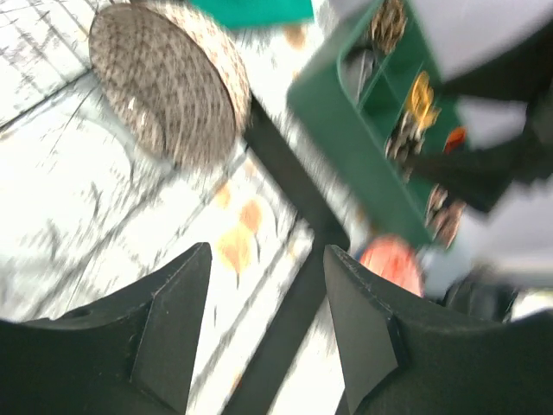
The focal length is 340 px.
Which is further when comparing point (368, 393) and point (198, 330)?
point (198, 330)

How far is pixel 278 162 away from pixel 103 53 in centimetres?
16.7

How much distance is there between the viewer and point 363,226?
18.37 inches

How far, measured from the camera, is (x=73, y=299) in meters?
0.237

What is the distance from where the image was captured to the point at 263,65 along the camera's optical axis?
0.375 metres

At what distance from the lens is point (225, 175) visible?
330mm

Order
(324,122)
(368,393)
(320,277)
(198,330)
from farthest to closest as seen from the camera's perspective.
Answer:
(324,122) → (320,277) → (198,330) → (368,393)

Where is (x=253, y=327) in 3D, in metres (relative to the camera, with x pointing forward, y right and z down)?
(0.335, -0.016, 0.115)

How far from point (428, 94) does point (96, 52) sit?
16.86 inches

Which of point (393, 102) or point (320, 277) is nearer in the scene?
point (320, 277)

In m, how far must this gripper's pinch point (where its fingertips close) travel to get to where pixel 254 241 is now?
0.196

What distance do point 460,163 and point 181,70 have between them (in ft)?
0.653

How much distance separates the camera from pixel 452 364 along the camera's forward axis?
0.050 metres

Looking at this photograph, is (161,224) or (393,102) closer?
(161,224)

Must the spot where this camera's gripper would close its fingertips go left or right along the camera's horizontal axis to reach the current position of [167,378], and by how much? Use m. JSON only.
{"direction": "left", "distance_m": 0.027}

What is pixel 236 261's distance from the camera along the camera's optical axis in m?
0.328

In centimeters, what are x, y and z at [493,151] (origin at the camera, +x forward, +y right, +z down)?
(20.1, 13.5, -3.5)

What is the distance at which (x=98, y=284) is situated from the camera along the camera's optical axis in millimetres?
249

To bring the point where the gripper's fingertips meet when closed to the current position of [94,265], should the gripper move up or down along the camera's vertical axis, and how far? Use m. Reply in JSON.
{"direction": "down", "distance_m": 0.023}

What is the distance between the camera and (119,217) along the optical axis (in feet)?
0.863

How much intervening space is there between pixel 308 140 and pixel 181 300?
0.335 m

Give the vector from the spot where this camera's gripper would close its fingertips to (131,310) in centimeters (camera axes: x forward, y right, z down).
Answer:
(-7.3, -3.0, 0.5)

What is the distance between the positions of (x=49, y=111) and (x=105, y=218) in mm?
84

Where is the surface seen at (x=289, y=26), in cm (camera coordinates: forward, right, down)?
(40.7, 2.4, -22.3)

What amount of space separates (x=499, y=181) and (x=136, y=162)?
267 mm

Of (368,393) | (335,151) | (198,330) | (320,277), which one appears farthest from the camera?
(335,151)

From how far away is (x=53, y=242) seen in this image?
9.18 inches
